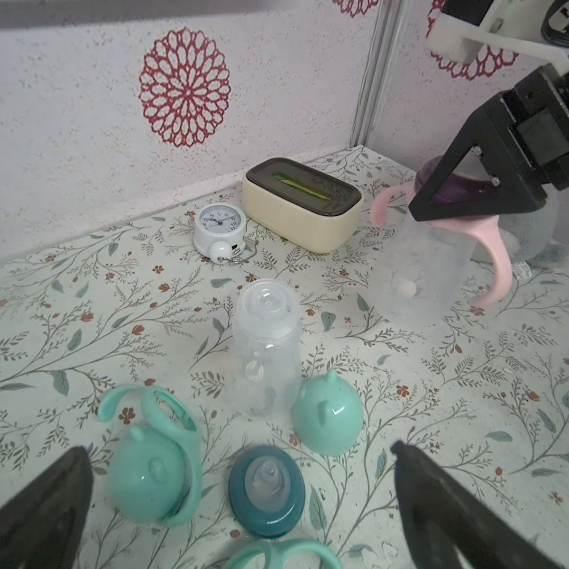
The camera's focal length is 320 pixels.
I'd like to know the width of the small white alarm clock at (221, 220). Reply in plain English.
The true width of the small white alarm clock at (221, 220) is 7.7cm.

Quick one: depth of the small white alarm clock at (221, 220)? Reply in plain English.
In camera coordinates, the small white alarm clock at (221, 220) has a depth of 49.8cm.

